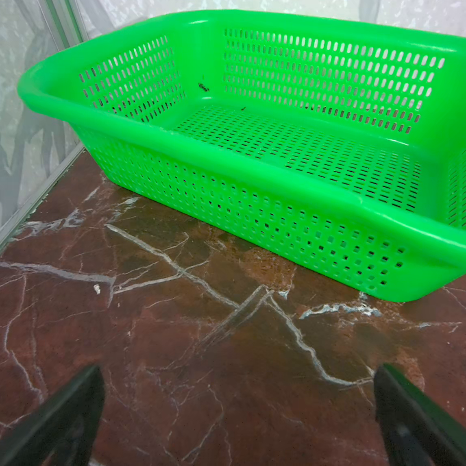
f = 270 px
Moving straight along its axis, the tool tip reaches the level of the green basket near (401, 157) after 22.9 cm.
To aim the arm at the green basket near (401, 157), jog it 17.8 cm right and 1.6 cm up.
